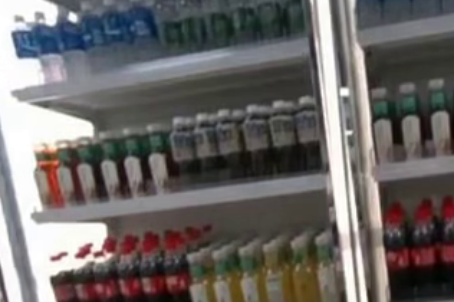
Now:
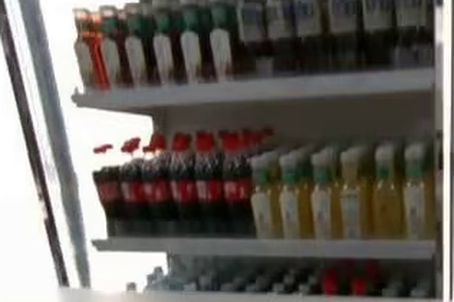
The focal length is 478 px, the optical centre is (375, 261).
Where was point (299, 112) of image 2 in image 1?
[226, 215]
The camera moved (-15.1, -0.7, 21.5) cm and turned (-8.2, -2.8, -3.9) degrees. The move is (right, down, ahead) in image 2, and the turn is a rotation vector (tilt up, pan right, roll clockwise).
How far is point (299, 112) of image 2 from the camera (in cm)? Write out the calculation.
Match in image 1: (226, 215)
Lens distortion: small
Without the rotation = (226, 215) rotated by (8.2, 2.8, 3.9) degrees = (254, 136)
Parallax in x = 254 − 299 = -45 px
Pixels from centre = 254 − 375 = -121 px
Depth = (focal length × move right − pixels from centre × move ahead) / parallax = (478 × (-15.1) − (-121) × 21.5) / (-45) = (-7217.8 − (-2601.5)) / (-45) = -4616.3 / (-45) = 102.6 cm
